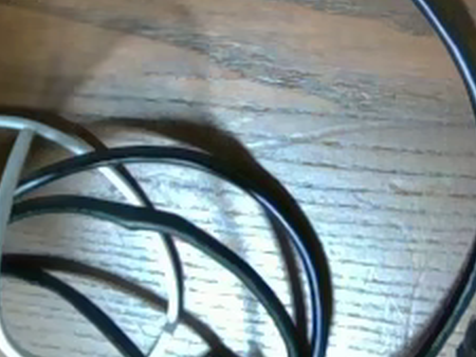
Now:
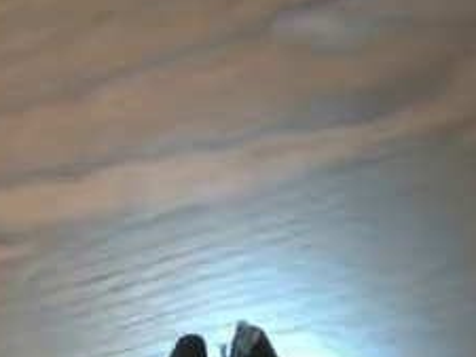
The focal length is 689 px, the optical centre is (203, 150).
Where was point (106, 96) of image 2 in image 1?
out of view
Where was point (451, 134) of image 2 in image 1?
out of view
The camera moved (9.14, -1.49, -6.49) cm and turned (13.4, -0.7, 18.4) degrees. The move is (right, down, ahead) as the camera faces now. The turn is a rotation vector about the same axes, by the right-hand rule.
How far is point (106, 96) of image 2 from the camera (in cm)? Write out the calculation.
In image 1: out of view, so can't triangulate
Depth by eye ~ 21.8 cm
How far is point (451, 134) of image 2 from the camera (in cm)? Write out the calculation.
In image 1: out of view, so can't triangulate
Depth by eye ~ 20.0 cm
